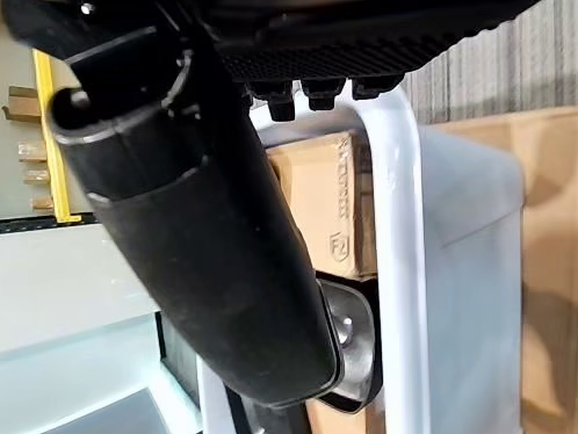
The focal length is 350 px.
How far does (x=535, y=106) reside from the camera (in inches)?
22.10

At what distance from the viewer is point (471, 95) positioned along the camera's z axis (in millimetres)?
641

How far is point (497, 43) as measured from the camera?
59.6 cm

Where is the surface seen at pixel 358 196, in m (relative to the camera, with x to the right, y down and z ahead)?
(0.065, -0.020, 0.334)

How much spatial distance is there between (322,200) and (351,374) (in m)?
0.183

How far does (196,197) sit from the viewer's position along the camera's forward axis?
0.196 ft

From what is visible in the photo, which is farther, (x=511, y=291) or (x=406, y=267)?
(x=511, y=291)

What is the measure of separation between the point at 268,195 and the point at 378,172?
0.193 metres

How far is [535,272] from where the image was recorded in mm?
436

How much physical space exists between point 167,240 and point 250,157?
0.021 metres

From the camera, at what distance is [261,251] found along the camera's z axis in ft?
0.223

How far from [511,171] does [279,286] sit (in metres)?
0.438

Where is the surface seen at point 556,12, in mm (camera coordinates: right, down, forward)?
(403, -309, 523)

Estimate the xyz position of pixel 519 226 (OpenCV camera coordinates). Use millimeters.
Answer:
(282, 11, 436)

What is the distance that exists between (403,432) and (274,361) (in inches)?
8.99

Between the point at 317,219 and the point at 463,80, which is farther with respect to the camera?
the point at 463,80

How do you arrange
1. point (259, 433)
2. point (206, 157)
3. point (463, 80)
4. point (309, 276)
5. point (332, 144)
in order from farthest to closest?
point (463, 80), point (259, 433), point (332, 144), point (309, 276), point (206, 157)

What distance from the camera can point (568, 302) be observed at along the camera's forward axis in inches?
16.32

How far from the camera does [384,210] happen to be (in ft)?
0.805

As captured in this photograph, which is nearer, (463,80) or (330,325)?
(330,325)

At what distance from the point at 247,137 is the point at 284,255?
0.025 m

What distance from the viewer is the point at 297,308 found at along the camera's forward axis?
0.075m

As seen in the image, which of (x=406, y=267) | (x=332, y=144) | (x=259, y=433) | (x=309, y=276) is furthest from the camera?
(x=259, y=433)
